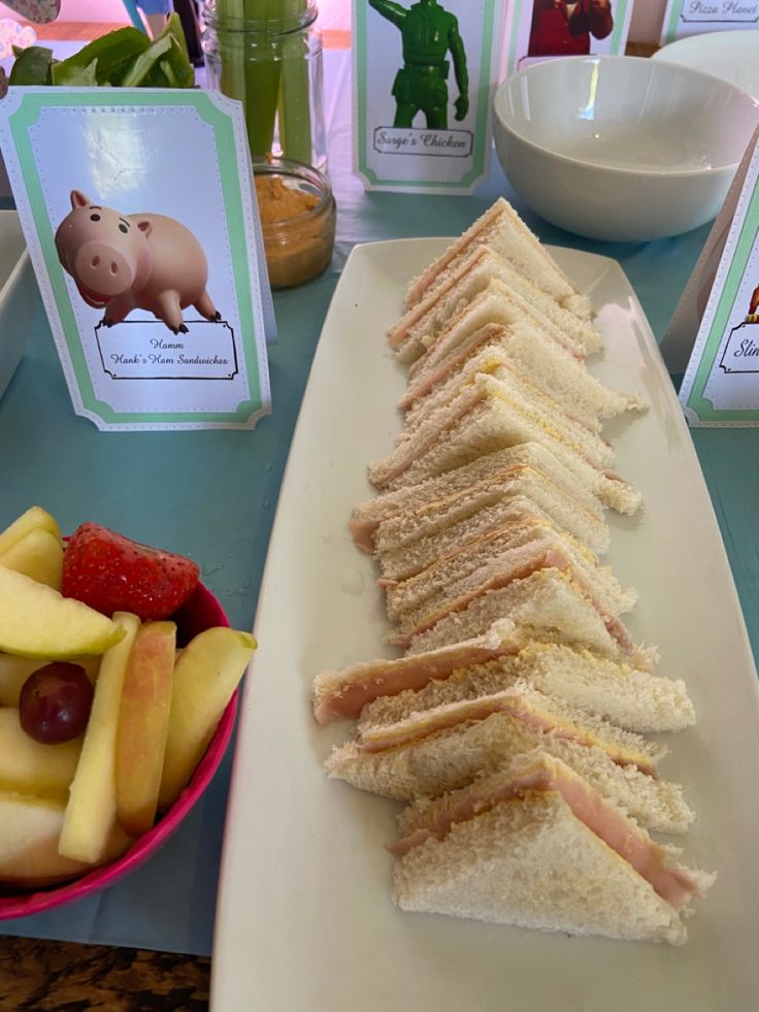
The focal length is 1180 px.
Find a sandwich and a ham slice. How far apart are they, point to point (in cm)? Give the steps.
Sandwich: at (499, 675), depth ≈ 37.3 cm
Ham slice: at (580, 806), depth ≈ 33.9 cm
Offset in the image plane ≈ 3.8 cm
Depth offset = 37.3 - 33.9 = 3.4 cm
Total distance = sqrt(offset in the image plane^2 + depth offset^2) = sqrt(3.8^2 + 3.4^2) = 5.1 cm
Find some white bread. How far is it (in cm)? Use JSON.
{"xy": [489, 755], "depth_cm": 35.4}
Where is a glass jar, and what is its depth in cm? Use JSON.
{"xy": [294, 220], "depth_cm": 55.0}
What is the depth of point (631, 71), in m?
0.65
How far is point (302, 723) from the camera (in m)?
0.38
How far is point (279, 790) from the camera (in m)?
0.36
